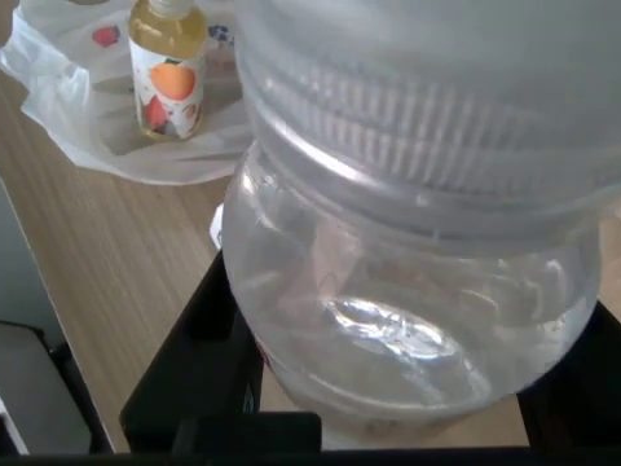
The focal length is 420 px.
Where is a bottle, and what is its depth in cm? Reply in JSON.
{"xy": [166, 26], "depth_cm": 35.4}
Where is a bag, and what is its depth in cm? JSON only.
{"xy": [66, 52], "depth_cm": 36.4}
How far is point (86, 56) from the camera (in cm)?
38.1
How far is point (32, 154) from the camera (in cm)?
41.7
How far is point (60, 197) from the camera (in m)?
0.406
